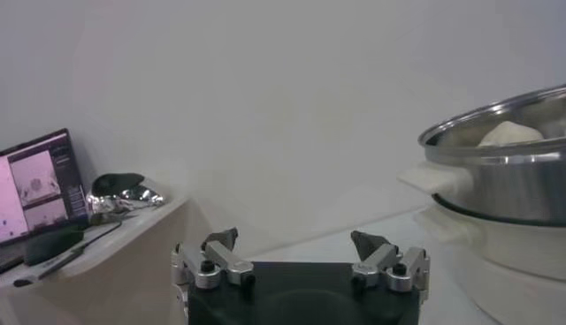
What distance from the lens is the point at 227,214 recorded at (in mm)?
748

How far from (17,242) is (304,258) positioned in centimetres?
77.9

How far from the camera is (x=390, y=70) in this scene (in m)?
0.647

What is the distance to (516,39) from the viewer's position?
1.977 feet

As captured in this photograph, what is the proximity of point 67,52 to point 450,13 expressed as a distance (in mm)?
905

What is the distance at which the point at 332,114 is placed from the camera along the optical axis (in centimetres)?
67.8

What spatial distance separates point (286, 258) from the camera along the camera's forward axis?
68.0 cm

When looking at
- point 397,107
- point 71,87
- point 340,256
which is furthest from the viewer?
point 71,87

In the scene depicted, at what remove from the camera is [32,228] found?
0.771 meters

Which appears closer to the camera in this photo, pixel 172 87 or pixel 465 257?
pixel 465 257

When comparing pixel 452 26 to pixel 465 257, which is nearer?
pixel 465 257

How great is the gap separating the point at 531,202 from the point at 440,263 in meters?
0.274

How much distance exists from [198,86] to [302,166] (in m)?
0.318

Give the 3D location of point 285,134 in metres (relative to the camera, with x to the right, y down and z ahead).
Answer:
(0.002, -0.070, 0.698)

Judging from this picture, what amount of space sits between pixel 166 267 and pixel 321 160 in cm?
51.3

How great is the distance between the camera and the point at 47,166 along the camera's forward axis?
2.473 feet

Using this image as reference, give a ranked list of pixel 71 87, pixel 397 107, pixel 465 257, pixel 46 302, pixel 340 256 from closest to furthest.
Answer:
pixel 465 257 → pixel 340 256 → pixel 397 107 → pixel 71 87 → pixel 46 302

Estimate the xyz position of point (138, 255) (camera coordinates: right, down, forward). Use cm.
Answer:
(-40.1, 25.2, 79.4)

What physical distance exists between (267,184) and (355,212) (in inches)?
8.88

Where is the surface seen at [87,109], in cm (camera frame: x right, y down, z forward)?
(-50.8, -13.9, 74.2)

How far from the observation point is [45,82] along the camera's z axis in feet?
2.440

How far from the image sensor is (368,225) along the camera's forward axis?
69.8 cm

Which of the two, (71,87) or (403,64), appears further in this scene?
(71,87)
